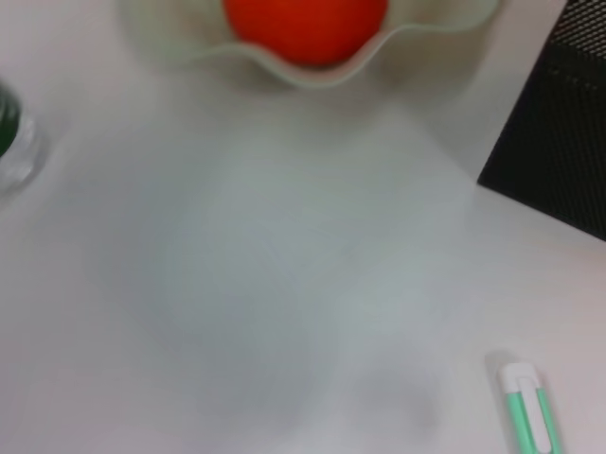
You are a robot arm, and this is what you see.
The range from the camera to the art knife at pixel (530, 408) is twenty-three centimetres.
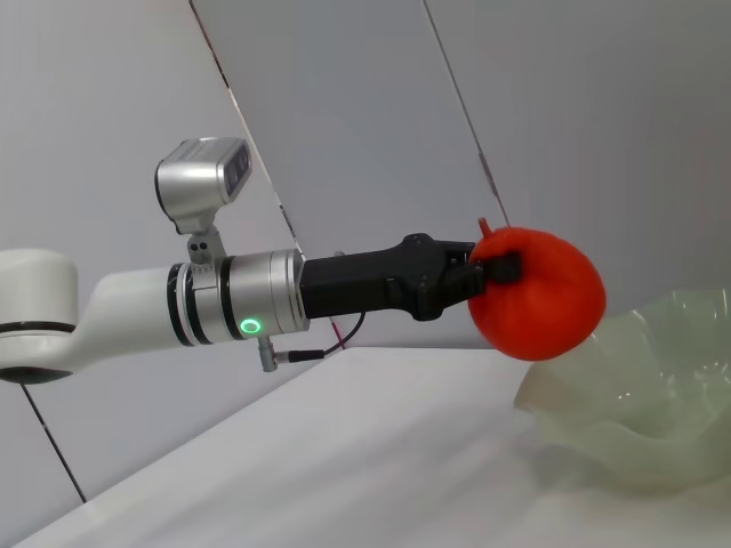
The range from the camera to the plate at pixel (640, 400) is fifty-two centimetres.
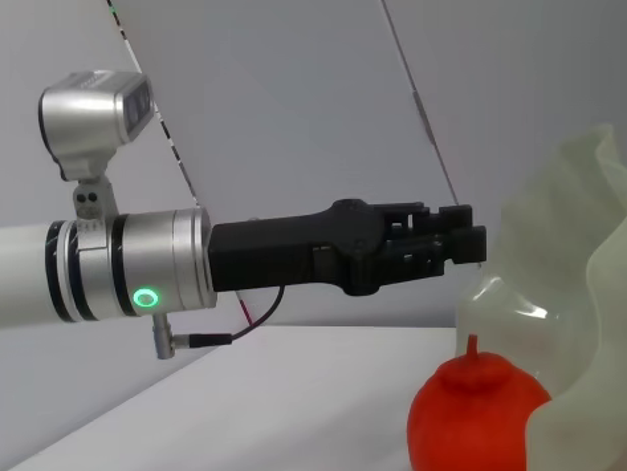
The range from the camera to pixel (312, 364) is seventy-eight centimetres.
